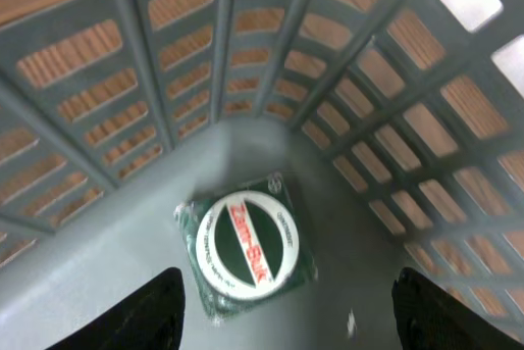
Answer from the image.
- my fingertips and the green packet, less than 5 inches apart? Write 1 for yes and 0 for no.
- 1
